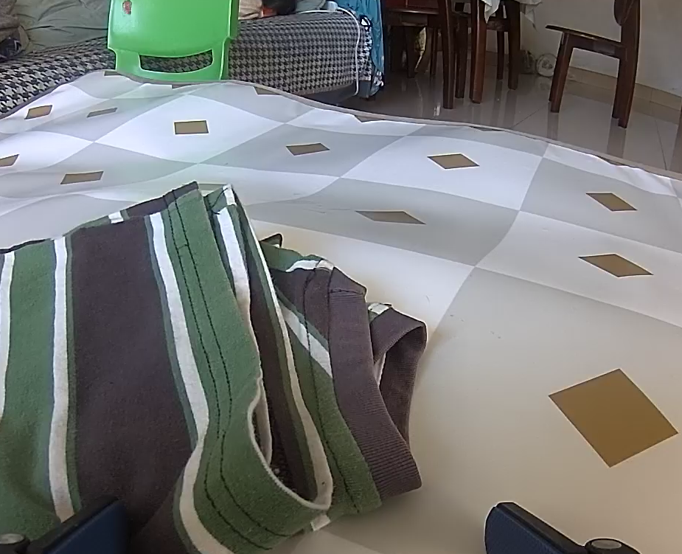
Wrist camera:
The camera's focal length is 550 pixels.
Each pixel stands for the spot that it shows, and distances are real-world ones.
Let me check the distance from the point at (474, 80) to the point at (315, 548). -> 252.2 cm
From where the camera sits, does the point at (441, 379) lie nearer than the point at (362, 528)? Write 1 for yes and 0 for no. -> 0
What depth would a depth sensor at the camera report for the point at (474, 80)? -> 237.4 cm
